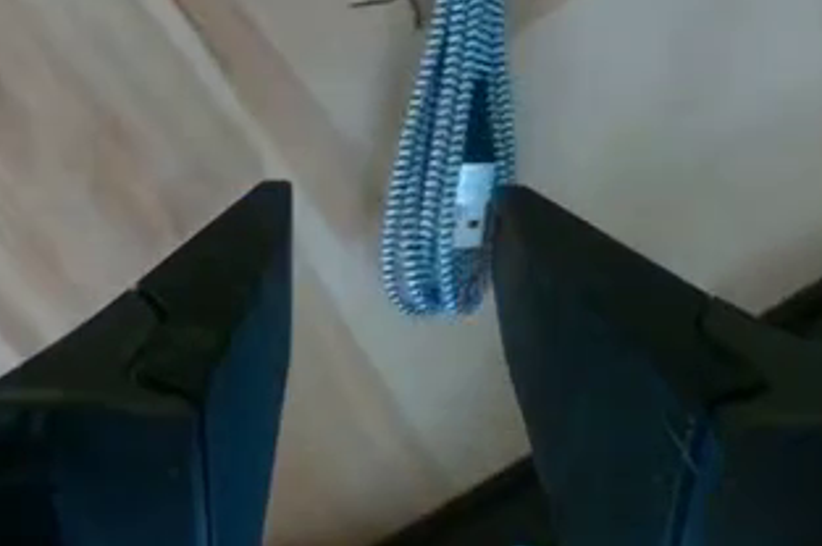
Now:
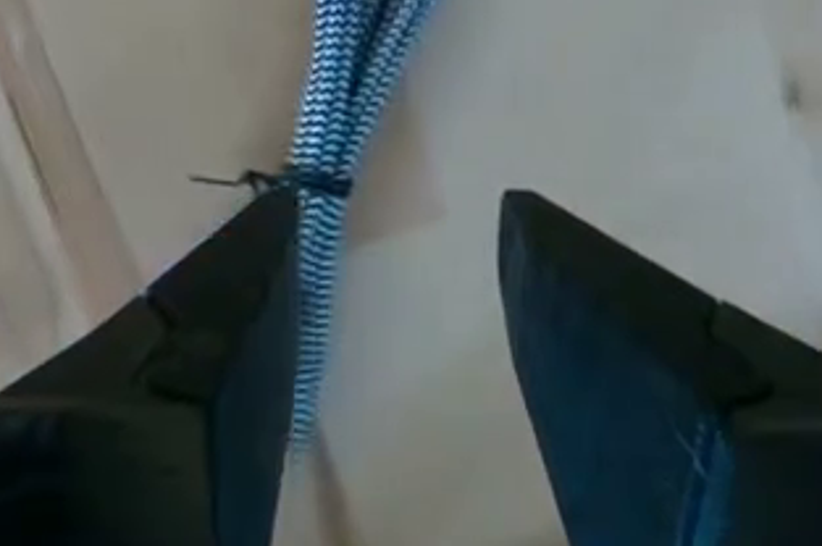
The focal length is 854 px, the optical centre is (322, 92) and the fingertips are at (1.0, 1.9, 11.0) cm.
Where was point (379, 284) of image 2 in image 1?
[553, 59]
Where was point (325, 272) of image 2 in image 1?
[498, 59]
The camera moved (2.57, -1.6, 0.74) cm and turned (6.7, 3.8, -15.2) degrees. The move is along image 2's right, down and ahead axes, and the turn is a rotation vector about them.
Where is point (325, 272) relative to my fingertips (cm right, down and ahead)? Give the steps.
In image 1: (498, 59)
Lens distortion: small
Corrected for the turn = (498, 59) rotated by (-6.7, -3.8, 15.2) degrees = (430, 197)
Shift in x = 430 - 325 = 105 px
Pixels from centre = 430 - 322 = 108 px
Depth = (focal length · move right - pixels from centre · move ahead) / shift = (854 · 2.57 - 108 · 0.74) / 105 = (2194.78 - 79.92) / 105 = 2114.86 / 105 = 20.1 cm
Right of the camera = (x - centre x) · depth / focal length = (325 - 322) · 20.1 / 854 = 0.1 cm
Down from the camera = (y - centre y) · depth / focal length = (272 - 92) · 20.1 / 854 = 4.2 cm
Offset = (right, down, depth) - fingertips = (0.1, 4.2, 20.1) - (1.0, 1.9, 11.0) = (-0.9, 2.3, 9.1) cm
Would the fingertips close on that exact spot? no
